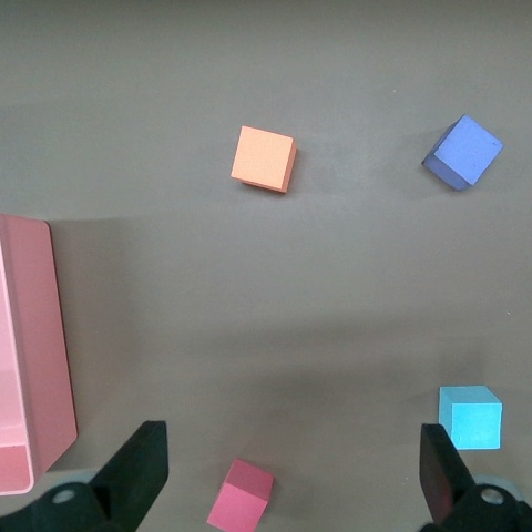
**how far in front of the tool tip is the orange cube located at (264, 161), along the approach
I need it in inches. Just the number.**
13.3

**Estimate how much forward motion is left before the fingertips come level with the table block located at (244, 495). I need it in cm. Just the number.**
34.1

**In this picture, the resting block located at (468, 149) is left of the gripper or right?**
right

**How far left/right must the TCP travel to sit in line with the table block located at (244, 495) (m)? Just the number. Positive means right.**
-0.087

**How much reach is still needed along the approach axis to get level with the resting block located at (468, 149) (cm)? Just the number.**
34.1

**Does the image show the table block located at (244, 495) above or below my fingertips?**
below

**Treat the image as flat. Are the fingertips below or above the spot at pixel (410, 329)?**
below

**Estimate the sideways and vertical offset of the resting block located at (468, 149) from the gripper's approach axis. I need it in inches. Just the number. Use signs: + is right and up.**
[6.9, 6.8]

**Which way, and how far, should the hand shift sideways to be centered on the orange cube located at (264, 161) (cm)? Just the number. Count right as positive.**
-5.7

